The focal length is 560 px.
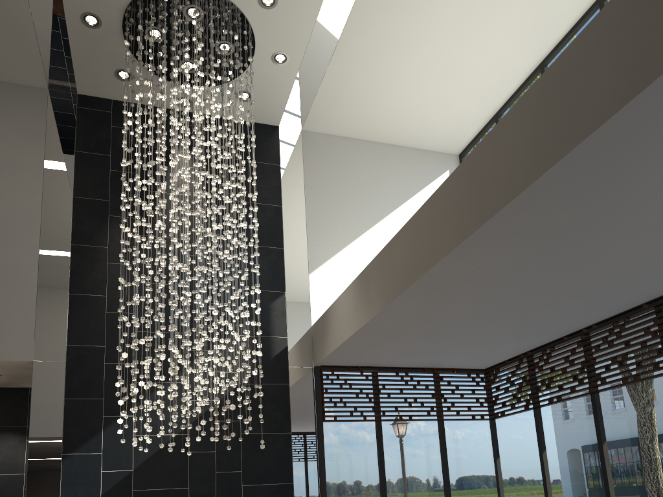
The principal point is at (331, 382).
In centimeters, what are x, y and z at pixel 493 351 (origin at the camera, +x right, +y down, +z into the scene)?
(180, -35, 623)

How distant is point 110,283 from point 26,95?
2.32 meters

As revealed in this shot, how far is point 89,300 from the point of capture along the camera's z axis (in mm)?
5886

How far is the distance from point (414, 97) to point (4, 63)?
449 centimetres

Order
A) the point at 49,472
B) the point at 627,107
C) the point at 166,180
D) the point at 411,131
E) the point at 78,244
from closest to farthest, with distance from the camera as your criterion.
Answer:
the point at 627,107 < the point at 49,472 < the point at 78,244 < the point at 166,180 < the point at 411,131

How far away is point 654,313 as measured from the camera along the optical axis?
478 cm

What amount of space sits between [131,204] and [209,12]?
209 centimetres

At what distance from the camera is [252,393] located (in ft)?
20.4

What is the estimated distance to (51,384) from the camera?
18.4 ft

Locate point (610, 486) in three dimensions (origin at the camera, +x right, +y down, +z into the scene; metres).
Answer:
(2.64, 0.98, 5.27)

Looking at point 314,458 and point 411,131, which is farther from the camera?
point 411,131

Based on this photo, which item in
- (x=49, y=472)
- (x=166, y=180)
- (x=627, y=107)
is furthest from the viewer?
(x=166, y=180)

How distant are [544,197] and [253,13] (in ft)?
13.2

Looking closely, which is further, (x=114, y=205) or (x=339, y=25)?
(x=114, y=205)

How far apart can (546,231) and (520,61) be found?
3.96 m

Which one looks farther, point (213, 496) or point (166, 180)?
point (166, 180)

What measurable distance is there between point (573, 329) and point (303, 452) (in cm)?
311

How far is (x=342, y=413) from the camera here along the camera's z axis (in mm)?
6501

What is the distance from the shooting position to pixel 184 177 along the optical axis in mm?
5536

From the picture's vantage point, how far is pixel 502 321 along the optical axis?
17.0 ft

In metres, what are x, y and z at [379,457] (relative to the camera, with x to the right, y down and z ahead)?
(0.55, 0.87, 6.48)

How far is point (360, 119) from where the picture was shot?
703cm

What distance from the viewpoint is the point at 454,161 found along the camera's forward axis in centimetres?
784
